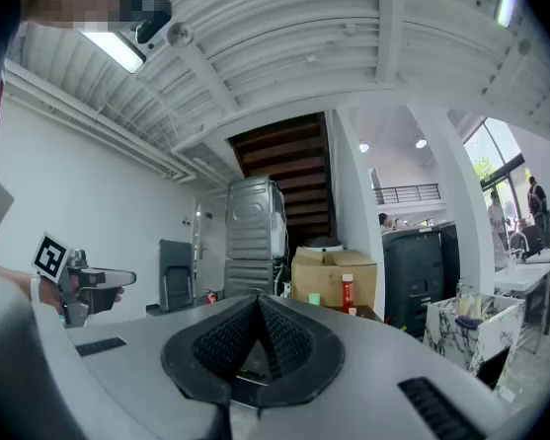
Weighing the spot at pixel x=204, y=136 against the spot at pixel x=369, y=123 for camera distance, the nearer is the spot at pixel x=204, y=136.
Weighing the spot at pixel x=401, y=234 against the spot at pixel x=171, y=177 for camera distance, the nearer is the spot at pixel x=401, y=234.
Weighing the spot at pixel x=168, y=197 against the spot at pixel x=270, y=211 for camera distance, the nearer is the spot at pixel x=270, y=211.
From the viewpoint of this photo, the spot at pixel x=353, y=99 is 4 feet away.
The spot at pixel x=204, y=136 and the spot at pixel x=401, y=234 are 7 feet apart.
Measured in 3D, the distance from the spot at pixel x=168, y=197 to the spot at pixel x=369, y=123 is 15 feet.
